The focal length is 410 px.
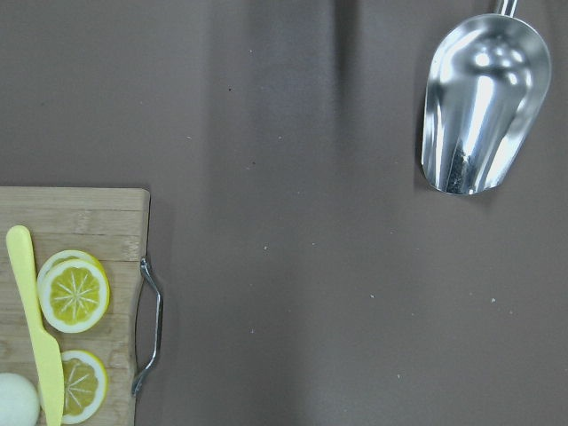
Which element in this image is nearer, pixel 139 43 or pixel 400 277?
pixel 400 277

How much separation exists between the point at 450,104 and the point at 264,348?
0.267m

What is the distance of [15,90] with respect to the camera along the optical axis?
405mm

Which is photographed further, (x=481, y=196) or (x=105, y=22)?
(x=105, y=22)

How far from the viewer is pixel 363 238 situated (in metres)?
0.367

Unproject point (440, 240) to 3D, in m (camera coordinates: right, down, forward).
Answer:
(0.138, 0.026, 0.364)

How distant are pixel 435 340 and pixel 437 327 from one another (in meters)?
0.011

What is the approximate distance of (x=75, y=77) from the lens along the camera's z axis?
1.326ft

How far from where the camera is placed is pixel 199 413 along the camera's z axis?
0.354 meters

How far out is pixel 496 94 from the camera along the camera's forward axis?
353 mm

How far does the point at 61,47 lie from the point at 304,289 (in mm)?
339

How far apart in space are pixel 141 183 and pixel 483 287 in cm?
32.1

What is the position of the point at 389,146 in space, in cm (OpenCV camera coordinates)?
(9.6, -6.0, 37.8)

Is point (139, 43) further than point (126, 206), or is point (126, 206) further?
point (139, 43)

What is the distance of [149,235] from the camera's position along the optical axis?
0.377 meters

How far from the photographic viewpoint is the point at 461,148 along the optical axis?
0.354 m

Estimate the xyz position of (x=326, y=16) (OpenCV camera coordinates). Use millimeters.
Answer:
(40, -190, 400)

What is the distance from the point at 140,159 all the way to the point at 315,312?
216mm

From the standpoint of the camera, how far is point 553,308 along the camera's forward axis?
35.1 centimetres

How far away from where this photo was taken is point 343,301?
0.361 m

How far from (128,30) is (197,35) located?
0.232 ft
